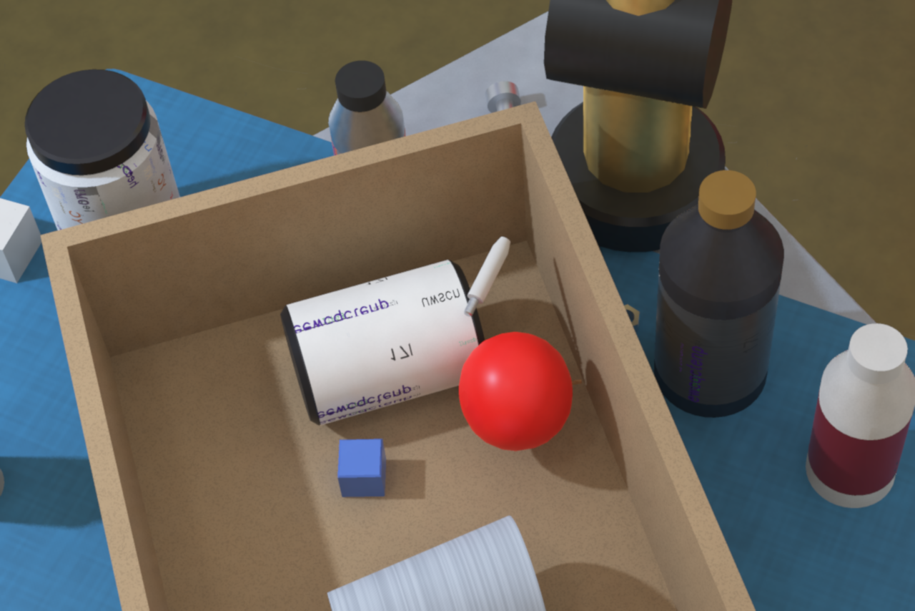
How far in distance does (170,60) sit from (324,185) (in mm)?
1364

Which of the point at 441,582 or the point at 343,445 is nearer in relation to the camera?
the point at 441,582

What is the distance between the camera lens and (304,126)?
2.337 meters

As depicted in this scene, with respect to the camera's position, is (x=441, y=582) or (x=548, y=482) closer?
(x=441, y=582)

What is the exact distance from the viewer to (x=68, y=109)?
3.662 feet

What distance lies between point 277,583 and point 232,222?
21.2cm

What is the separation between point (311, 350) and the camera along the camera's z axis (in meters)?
1.083

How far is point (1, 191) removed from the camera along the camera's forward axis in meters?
2.308

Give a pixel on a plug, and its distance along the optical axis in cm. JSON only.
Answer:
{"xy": [487, 275], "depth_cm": 109.4}

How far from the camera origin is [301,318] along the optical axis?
43.08 inches

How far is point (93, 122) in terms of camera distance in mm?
1109

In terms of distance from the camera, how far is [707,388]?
43.36 inches

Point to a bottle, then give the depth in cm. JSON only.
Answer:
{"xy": [717, 300], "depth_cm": 102.7}

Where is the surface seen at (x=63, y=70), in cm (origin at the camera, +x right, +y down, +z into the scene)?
(-50.5, -30.1, 241.4)

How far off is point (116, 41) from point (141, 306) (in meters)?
1.361

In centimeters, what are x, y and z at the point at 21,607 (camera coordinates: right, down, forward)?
(-25.1, 17.4, 108.4)

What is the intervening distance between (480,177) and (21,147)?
1332 mm

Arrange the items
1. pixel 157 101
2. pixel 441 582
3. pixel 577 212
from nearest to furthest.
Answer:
1. pixel 441 582
2. pixel 577 212
3. pixel 157 101

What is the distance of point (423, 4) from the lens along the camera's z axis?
2442 millimetres
